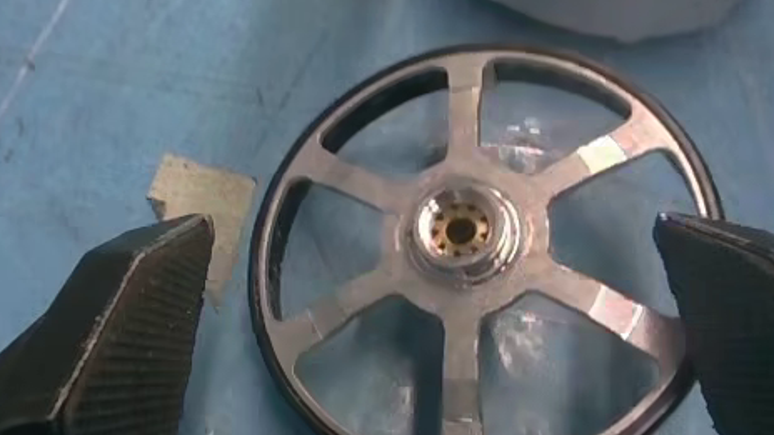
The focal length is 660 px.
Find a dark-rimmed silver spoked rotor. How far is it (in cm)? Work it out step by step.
Location: (462, 229)
Edges: (256, 230), (627, 296)
Size in pixels = √((627 − 256)² + (296 − 230)²) = 377 px
True size ≈ 6.7 cm
Depth = focal length × true size ÷ size in pixels = 660 × 6.7 ÷ 377 = 11.7 cm
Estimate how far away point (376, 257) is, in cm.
13.9
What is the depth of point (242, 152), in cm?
15.4
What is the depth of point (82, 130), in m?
0.16
